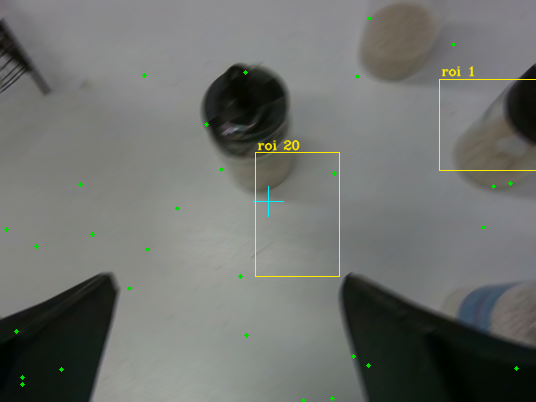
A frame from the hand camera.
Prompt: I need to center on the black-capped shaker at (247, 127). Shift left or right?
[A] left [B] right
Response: B

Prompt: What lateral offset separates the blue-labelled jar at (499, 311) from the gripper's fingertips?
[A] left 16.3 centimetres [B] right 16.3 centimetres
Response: B

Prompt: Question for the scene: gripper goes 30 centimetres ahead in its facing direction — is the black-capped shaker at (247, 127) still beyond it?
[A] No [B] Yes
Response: A

